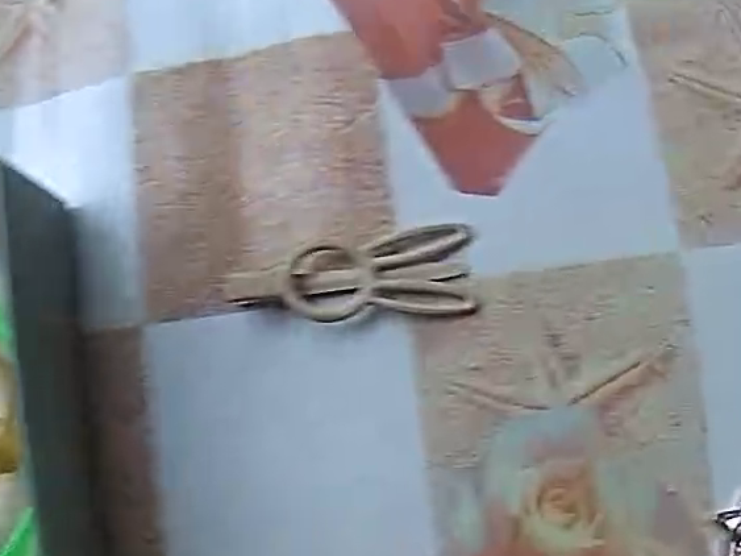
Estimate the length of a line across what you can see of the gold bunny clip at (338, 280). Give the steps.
Physical size ≈ 5.6 cm
Edge pixels: (223, 290), (469, 269)
Apparent size = √((469 − 223)² + (290 − 269)²) = 247 px
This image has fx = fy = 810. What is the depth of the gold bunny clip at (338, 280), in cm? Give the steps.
Distance from the camera = focal length × physical size ÷ apparent size = 810 × 5.6 ÷ 247 = 18.4 cm
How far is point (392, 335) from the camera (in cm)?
18.4
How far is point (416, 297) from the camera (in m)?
0.183
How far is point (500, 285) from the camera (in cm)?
18.2
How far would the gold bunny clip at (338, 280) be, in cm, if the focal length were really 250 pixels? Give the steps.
Distance from the camera = focal length × physical size ÷ apparent size = 250 × 5.6 ÷ 247 = 5.7 cm
